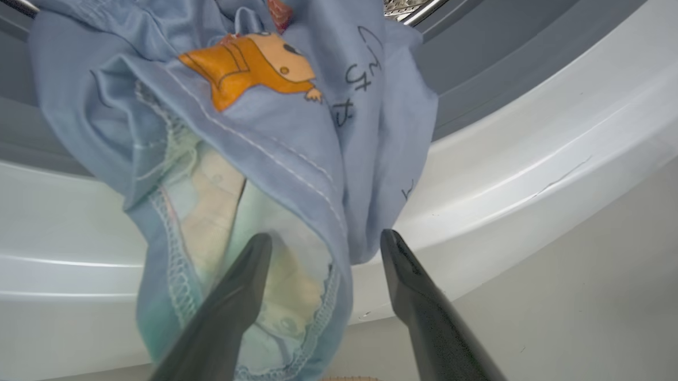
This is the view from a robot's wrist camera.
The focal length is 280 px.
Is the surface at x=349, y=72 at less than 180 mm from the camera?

Yep.

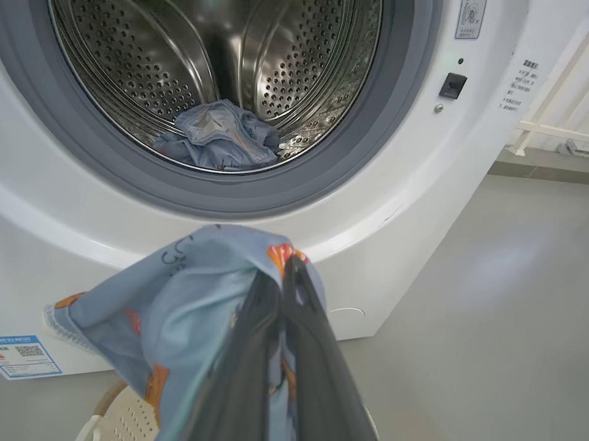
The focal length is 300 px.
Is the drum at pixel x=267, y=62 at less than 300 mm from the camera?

Nope.

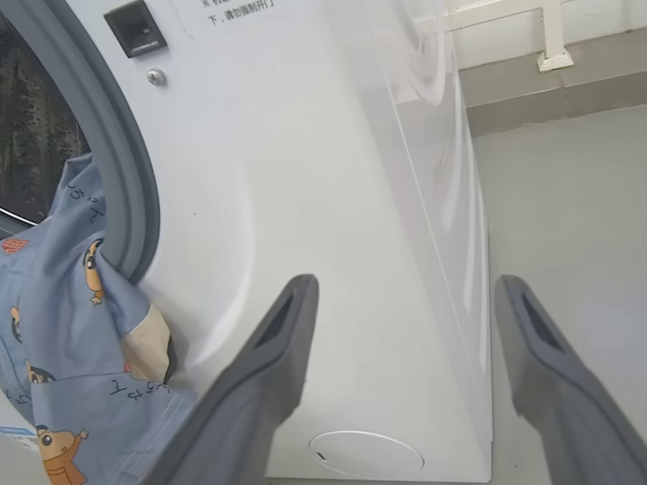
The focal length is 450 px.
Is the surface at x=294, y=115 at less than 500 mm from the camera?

Yep.

